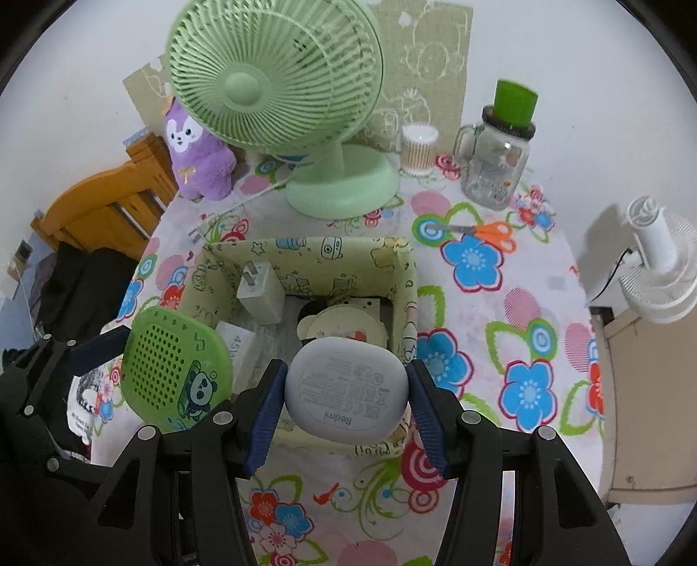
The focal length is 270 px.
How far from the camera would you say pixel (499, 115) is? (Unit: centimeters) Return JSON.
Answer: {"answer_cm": 22.5}
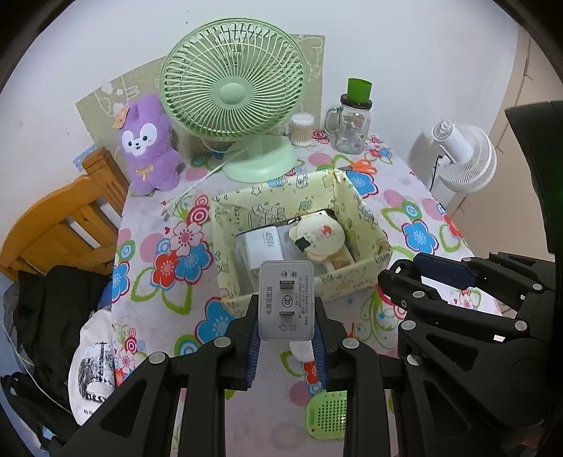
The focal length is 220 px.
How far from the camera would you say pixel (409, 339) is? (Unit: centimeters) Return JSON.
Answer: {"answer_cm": 7.1}
